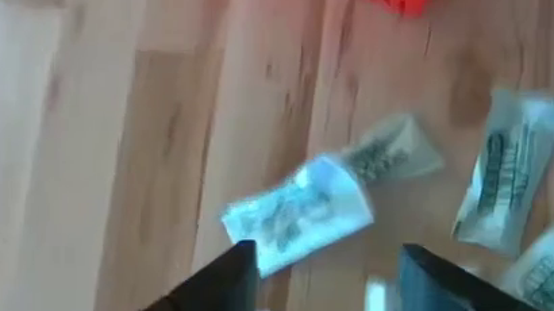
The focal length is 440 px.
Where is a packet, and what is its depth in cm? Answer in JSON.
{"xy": [527, 114], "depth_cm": 17.3}
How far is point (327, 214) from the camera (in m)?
0.17
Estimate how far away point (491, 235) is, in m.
0.17
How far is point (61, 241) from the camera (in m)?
0.20
